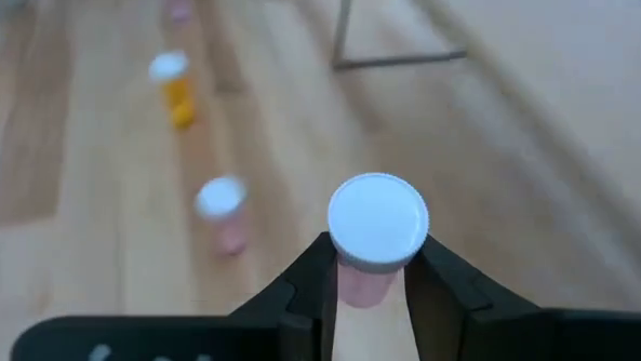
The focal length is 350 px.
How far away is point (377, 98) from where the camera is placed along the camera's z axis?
0.393 metres

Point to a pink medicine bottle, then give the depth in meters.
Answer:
(363, 284), 0.098 meters

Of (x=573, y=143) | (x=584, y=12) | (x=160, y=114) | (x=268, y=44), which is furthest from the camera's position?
(x=268, y=44)

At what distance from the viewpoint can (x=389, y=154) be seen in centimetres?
34.2

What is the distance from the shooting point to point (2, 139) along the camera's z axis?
30.3cm

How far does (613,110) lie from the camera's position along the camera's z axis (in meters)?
0.175

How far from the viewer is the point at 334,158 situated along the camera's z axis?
13.00 inches

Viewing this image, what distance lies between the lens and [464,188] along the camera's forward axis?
325 millimetres

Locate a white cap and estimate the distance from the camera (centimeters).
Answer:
(377, 216), 8.6 centimeters

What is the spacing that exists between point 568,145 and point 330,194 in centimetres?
18.4

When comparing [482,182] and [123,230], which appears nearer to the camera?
[123,230]

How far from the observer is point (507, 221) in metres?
0.307

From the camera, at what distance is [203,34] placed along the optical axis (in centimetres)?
43.3

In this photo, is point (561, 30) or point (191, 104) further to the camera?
point (191, 104)

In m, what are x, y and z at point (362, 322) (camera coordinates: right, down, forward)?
(0.029, 0.098, 0.239)

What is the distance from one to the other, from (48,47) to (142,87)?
12.3 centimetres

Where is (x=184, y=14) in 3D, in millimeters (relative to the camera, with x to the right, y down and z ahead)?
(-170, -208, 447)

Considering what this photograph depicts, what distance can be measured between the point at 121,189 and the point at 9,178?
0.277 feet

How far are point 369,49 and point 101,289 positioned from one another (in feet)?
1.270
